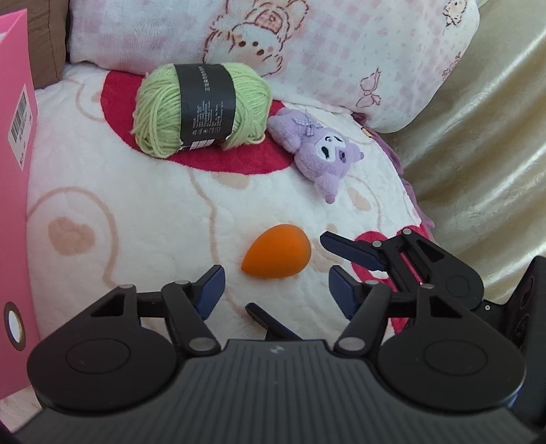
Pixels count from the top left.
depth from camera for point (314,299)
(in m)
0.204
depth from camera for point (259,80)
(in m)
0.193
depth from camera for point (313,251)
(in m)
0.228
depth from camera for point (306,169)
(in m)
0.252
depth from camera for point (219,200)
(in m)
0.203
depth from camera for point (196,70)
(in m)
0.167
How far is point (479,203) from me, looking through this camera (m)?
0.477
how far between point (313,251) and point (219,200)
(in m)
0.096
